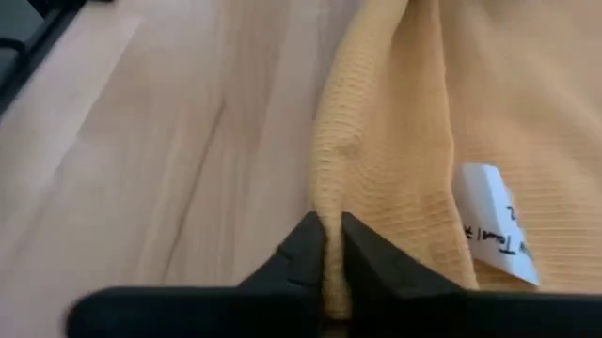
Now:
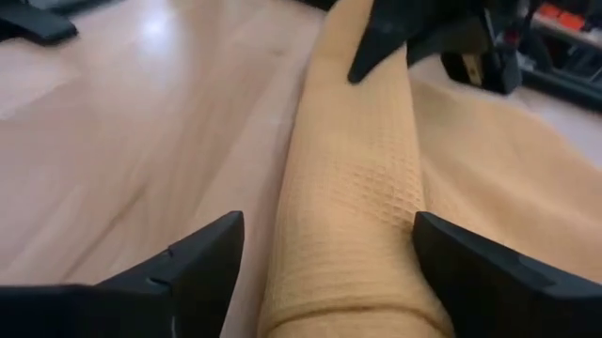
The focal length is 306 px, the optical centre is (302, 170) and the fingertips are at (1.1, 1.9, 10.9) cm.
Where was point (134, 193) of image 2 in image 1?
[219, 106]
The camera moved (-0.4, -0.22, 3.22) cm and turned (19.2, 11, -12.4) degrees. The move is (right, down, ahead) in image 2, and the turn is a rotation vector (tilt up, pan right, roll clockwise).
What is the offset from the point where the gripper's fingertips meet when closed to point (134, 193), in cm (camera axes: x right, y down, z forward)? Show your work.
Match in image 1: (219, 106)
Lens distortion: small
With the camera's turn undone = (219, 106) rotated by (-19.2, -11, 12.4) degrees = (160, 185)
Disparity in x = 160 - 134 = 26 px
Pixels from centre = 160 - 302 = -142 px
Depth = (focal length · move right - pixels from centre · move ahead) / disparity = (306 · (-0.4) - (-142) · 3.22) / 26 = (-122.4 - (-457.24)) / 26 = 334.84 / 26 = 12.9 cm
Right of the camera = (x - centre x) · depth / focal length = (134 - 302) · 12.9 / 306 = -7.1 cm
Down from the camera = (y - centre y) · depth / focal length = (193 - 170) · 12.9 / 306 = 1.0 cm
Offset = (right, down, depth) - fingertips = (-7.1, 1.0, 12.9) - (1.1, 1.9, 10.9) = (-8.2, -0.9, 2.0) cm
Between the fingers? no
